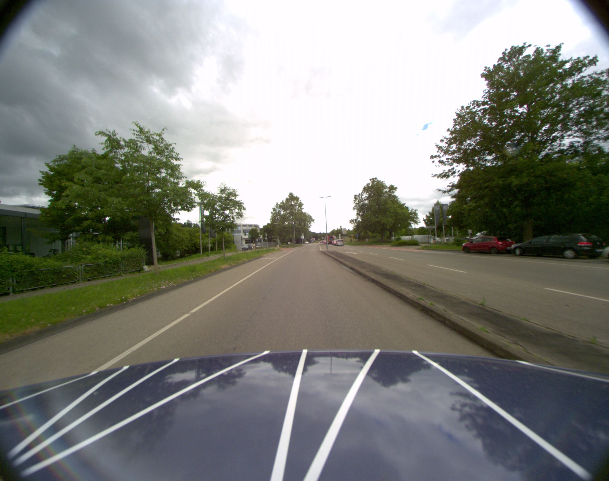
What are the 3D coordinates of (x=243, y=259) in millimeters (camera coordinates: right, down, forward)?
(-5323, 1455, 18281)

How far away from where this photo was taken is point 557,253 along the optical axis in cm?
1279

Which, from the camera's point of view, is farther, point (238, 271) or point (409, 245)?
point (409, 245)

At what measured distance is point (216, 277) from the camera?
426 inches

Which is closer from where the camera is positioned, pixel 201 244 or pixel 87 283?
pixel 87 283

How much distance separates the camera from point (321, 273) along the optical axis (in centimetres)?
1157

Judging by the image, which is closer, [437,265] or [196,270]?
[196,270]

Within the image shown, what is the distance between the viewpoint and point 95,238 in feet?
56.7

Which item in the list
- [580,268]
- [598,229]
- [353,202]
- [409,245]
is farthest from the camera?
[353,202]

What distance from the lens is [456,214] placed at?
34.1 meters

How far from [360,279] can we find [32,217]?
93.6 feet

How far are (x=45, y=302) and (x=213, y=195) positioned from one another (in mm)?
13250

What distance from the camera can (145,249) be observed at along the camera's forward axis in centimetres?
1744

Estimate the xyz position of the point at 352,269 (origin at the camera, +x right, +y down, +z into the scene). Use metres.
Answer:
(2.54, 1.45, 11.59)

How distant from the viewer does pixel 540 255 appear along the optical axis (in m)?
13.7

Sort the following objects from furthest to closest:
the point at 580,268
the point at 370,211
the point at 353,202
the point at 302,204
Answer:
the point at 302,204 → the point at 353,202 → the point at 370,211 → the point at 580,268

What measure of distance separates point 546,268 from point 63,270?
2338 centimetres

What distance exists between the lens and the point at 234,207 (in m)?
18.8

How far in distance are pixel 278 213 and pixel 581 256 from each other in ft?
208

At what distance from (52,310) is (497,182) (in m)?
22.1

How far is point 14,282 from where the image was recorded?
8705 mm

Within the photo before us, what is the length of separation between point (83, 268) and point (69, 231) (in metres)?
10.9

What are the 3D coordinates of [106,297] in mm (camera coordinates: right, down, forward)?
(-6104, 1668, 6560)
